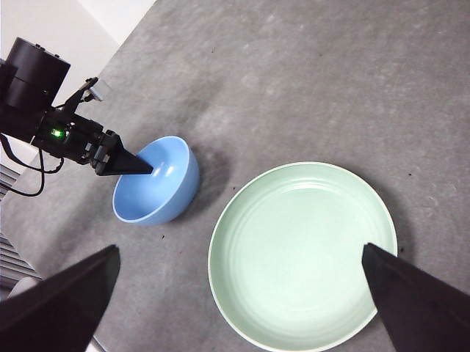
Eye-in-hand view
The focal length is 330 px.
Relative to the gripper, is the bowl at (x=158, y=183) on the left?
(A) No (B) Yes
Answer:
(B)
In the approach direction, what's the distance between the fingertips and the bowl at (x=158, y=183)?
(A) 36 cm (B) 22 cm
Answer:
(A)
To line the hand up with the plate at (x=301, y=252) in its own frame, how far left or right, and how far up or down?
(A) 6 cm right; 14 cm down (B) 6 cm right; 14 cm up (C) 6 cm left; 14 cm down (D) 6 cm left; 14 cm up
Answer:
(A)
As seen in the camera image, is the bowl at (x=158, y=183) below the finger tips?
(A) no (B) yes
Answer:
(A)
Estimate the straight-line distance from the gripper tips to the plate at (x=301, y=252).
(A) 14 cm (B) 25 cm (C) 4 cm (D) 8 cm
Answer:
(B)
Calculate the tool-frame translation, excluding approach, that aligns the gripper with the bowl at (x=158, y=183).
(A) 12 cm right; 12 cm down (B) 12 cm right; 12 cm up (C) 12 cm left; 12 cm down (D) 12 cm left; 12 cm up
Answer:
(C)
